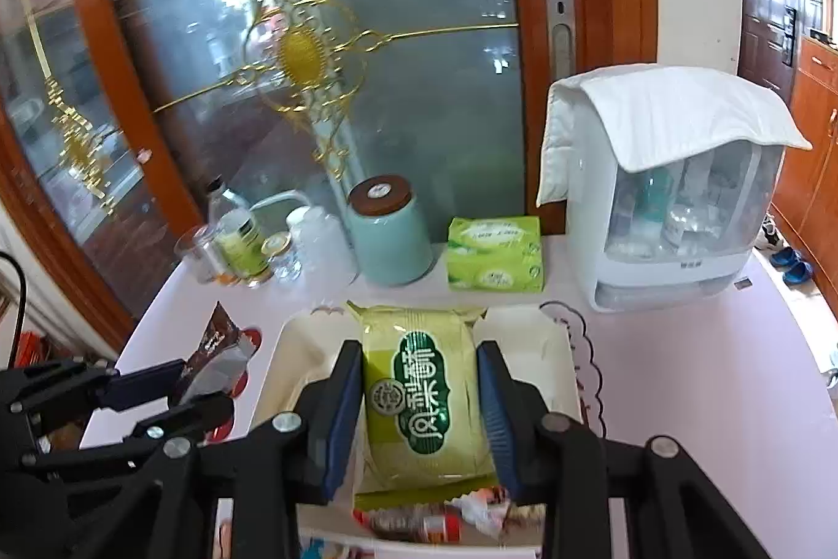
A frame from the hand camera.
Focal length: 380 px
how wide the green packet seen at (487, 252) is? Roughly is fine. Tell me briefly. Around 124 millimeters, I'd say.
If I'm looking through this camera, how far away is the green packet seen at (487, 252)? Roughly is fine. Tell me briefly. Close to 476 millimeters.
